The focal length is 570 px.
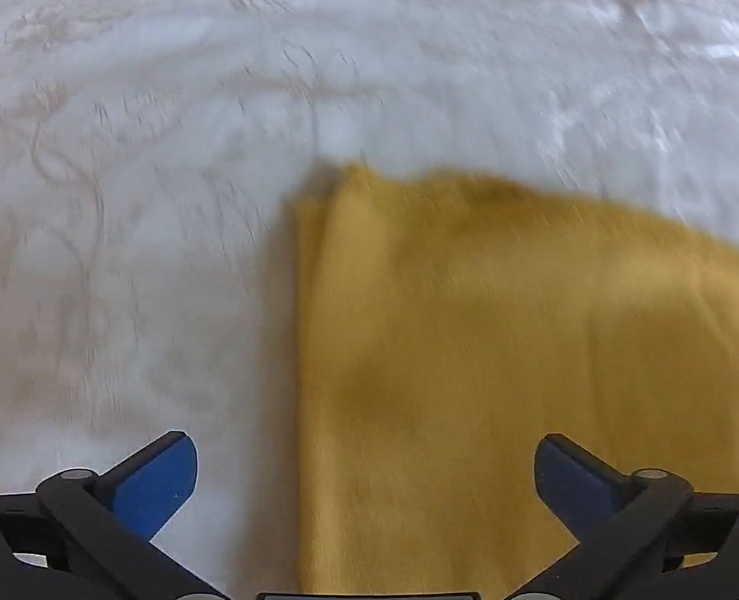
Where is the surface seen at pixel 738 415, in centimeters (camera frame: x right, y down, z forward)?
(14.9, 4.6, 19.1)

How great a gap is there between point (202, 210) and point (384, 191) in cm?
7.1

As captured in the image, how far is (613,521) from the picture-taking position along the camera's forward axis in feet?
0.269

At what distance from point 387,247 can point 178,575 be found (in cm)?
15.6

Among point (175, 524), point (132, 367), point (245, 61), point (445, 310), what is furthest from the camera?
point (245, 61)

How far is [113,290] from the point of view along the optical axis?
0.187 metres

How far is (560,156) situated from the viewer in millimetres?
250

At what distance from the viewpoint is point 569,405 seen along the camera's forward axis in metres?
0.184

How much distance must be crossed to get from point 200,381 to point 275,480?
4.0 cm

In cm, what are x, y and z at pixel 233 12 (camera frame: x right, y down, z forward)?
(-7.6, -16.1, 28.4)

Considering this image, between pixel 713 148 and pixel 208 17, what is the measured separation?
295 millimetres

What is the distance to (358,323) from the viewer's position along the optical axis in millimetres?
192

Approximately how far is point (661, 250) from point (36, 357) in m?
0.251

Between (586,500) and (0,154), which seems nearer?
(586,500)

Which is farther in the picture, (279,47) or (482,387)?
(279,47)

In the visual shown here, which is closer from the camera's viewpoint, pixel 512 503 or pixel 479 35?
pixel 512 503

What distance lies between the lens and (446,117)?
0.252 metres

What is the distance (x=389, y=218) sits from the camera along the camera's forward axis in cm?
21.5

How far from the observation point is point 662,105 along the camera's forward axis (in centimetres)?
29.0

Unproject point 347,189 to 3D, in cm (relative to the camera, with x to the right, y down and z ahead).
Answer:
(-0.9, -4.3, 21.7)

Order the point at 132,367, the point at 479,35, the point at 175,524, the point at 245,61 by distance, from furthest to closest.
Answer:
the point at 479,35 > the point at 245,61 > the point at 132,367 > the point at 175,524

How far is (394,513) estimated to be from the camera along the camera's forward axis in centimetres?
16.2

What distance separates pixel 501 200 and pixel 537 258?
0.095 ft
